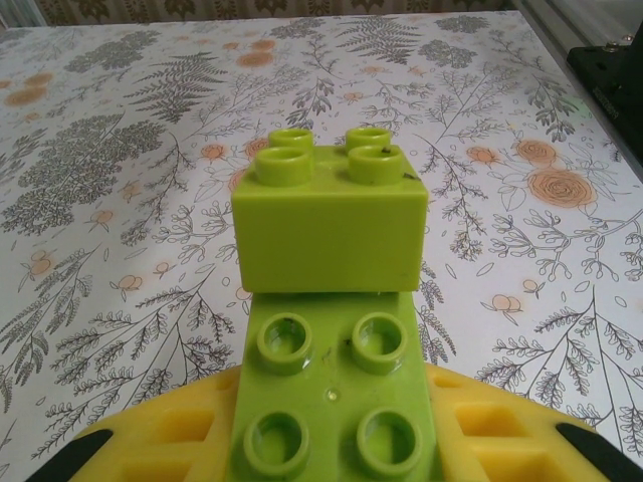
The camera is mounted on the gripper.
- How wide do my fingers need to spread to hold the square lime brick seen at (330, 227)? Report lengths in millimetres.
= 31
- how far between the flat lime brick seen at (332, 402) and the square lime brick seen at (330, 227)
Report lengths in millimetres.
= 28
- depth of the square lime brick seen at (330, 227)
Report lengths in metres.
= 0.065
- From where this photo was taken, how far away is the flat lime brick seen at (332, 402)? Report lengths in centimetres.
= 6.1
